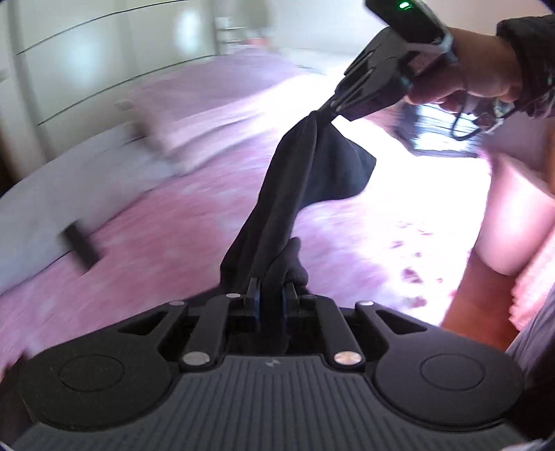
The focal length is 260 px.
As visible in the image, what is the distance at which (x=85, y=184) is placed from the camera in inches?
26.85

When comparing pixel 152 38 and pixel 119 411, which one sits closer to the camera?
pixel 119 411

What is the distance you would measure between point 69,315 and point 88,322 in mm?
74

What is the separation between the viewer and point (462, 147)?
0.77 meters

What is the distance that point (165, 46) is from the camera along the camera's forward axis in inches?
61.15

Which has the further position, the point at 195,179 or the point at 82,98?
the point at 82,98

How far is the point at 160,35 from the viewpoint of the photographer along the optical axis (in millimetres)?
1465

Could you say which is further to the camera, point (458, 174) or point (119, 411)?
point (458, 174)

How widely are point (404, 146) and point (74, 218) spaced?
1.16 m

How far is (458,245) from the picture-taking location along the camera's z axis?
49.5 centimetres

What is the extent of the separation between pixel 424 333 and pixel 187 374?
7.0cm

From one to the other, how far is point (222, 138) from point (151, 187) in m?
0.30

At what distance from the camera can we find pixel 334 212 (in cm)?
62.9

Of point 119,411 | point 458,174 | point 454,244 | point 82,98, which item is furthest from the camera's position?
point 82,98

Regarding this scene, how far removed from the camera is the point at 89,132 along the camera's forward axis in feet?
4.85

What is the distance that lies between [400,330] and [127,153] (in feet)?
3.20

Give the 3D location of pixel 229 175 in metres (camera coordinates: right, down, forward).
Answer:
(-0.146, -0.169, 0.824)

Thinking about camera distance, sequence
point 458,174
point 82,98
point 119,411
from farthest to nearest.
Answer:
point 82,98 > point 458,174 > point 119,411

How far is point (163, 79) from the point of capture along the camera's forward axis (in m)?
0.84

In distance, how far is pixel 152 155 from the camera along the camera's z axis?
0.78 metres

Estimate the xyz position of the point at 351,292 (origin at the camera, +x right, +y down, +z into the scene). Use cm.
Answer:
(14.2, 12.1, 45.7)

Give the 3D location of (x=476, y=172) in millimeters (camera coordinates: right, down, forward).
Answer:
(728, -200, 716)

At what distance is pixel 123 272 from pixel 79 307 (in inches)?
5.72
